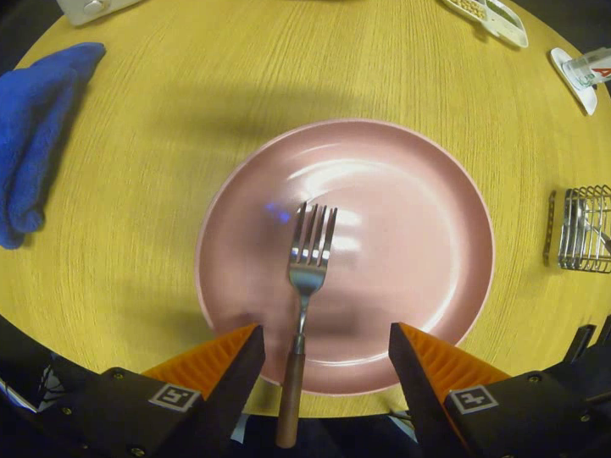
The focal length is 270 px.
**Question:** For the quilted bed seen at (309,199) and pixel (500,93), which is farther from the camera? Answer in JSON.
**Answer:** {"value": null}

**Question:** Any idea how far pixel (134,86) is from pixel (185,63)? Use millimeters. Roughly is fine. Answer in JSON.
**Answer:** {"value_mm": 51}

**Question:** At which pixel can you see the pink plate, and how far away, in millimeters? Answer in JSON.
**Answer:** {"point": [412, 186], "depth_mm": 179}

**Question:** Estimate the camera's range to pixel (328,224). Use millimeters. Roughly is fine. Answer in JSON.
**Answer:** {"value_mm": 171}

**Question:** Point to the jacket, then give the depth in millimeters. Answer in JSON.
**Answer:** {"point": null, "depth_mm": null}

